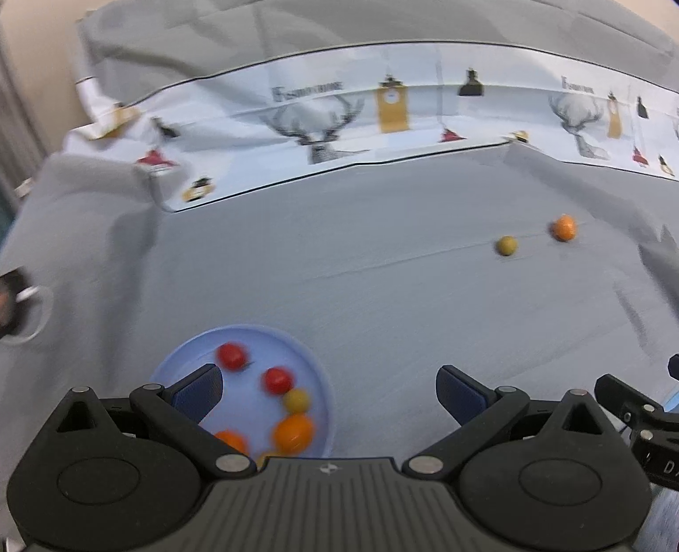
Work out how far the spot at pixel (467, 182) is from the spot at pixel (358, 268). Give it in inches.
Roughly 10.0 in in a straight line.
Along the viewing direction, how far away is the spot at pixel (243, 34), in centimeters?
I'd say 45.0 cm.
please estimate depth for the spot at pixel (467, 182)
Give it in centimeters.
The depth is 50.3 cm.
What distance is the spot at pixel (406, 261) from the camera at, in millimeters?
418 mm from the camera.
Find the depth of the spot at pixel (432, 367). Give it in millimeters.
About 328 mm from the camera.
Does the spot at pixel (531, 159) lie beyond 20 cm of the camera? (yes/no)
yes
